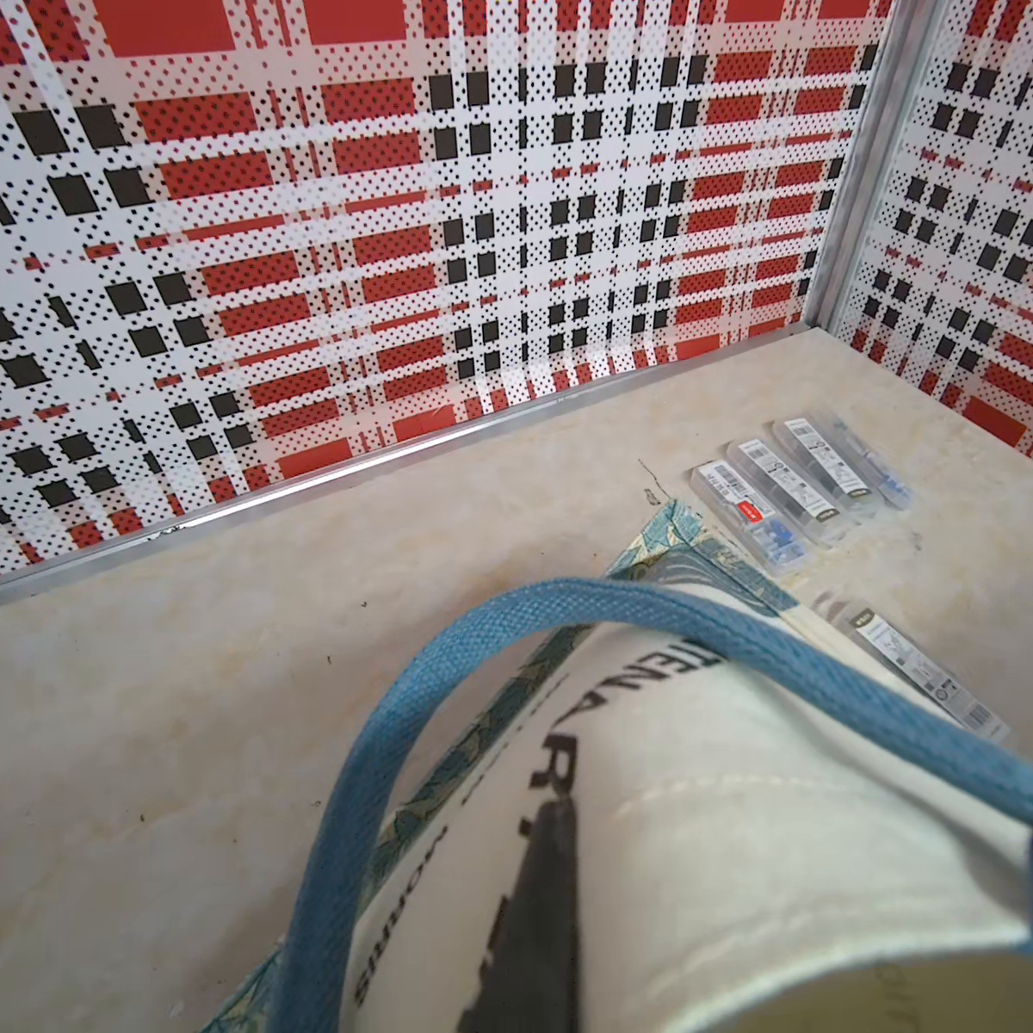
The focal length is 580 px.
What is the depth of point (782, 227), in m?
0.728
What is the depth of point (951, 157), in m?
0.638
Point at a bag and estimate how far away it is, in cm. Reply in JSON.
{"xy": [711, 833], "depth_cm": 8.5}
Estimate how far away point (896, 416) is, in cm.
64.9
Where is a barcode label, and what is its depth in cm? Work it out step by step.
Pixel: (780, 471)
Edge pixels: (748, 441), (829, 519)
Apparent size = sqrt((829 - 748)^2 + (519 - 441)^2) = 112 px
True size ≈ 11.0 cm
Distance = focal length * true size / apparent size = 580 * 11.0 / 112 = 57.0 cm
